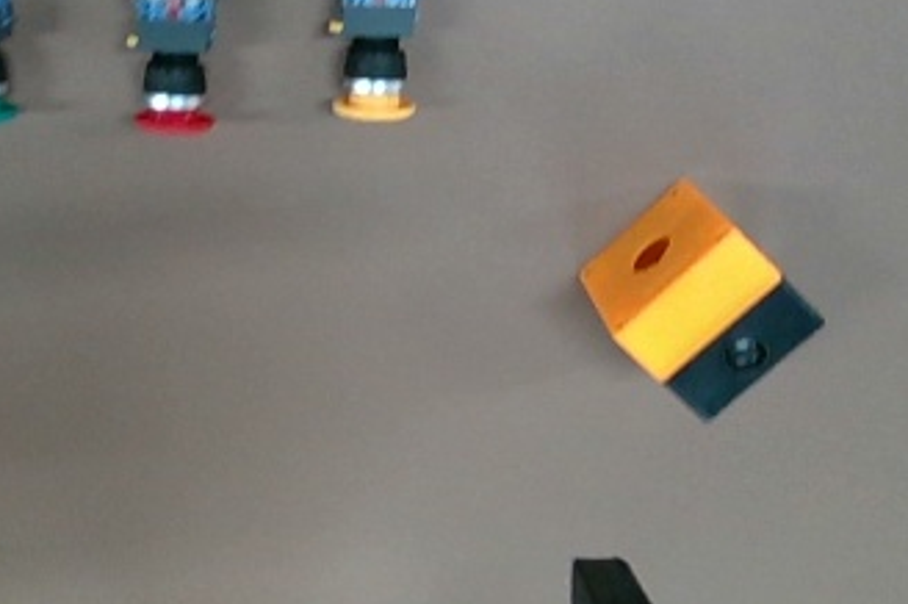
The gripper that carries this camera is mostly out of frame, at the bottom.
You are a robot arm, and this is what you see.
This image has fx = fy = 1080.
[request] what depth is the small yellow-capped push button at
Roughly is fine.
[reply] About 47 cm.
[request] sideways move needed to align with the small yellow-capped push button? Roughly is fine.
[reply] Right: 17 cm.
